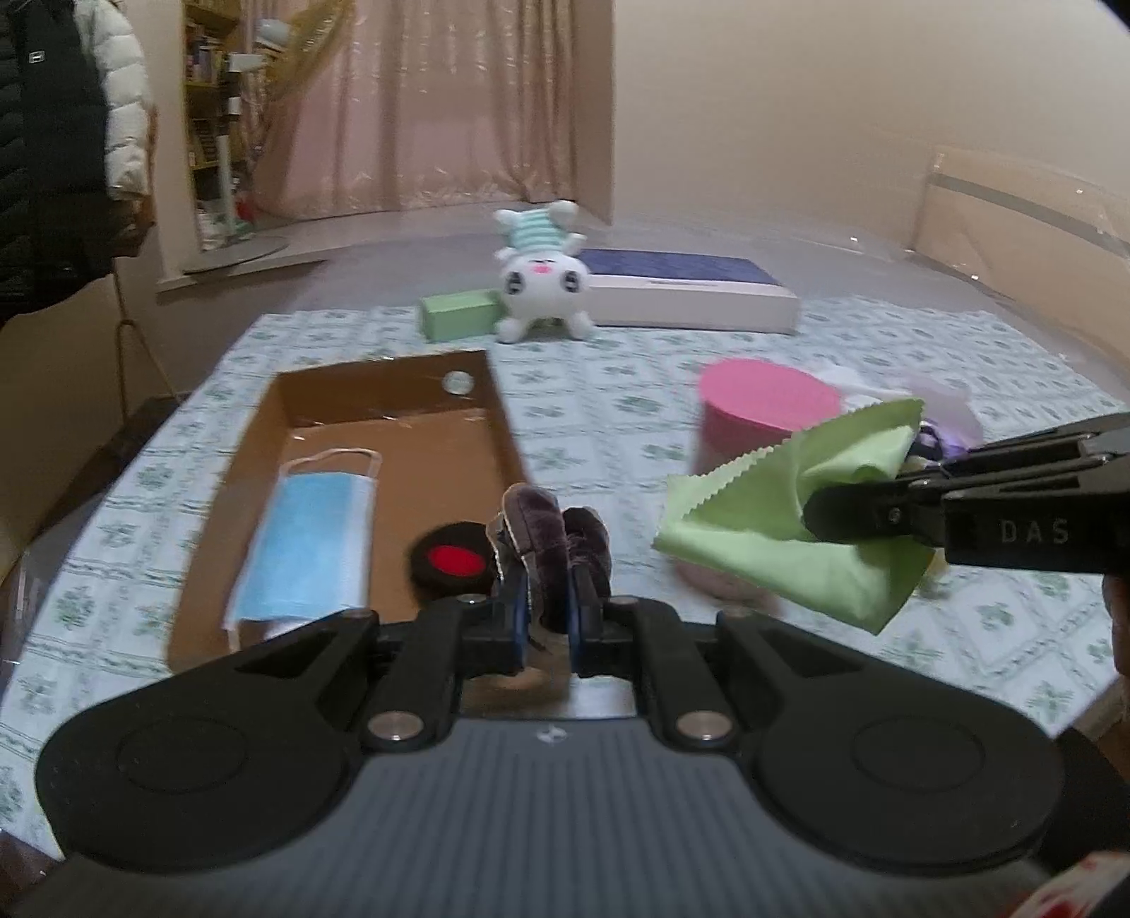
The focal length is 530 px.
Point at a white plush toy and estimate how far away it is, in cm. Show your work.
Location: (543, 278)
Edge pixels: (501, 274), (586, 268)
Span in the image = √((586 − 501)² + (274 − 268)²) = 85 px
Real span ≈ 11.3 cm
Depth = focal length × real span ÷ span in the image = 530 × 11.3 ÷ 85 = 70.5 cm
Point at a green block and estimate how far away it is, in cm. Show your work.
Location: (449, 317)
Edge pixels: (421, 321), (503, 309)
Span in the image = √((503 − 421)² + (321 − 309)²) = 83 px
Real span ≈ 11.5 cm
Depth = focal length × real span ÷ span in the image = 530 × 11.5 ÷ 83 = 73.4 cm
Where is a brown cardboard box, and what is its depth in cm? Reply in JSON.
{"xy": [449, 454], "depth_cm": 46.1}
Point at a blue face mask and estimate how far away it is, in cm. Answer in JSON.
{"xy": [308, 559], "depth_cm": 31.2}
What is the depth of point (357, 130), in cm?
183.4
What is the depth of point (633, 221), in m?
1.482
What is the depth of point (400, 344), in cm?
68.7
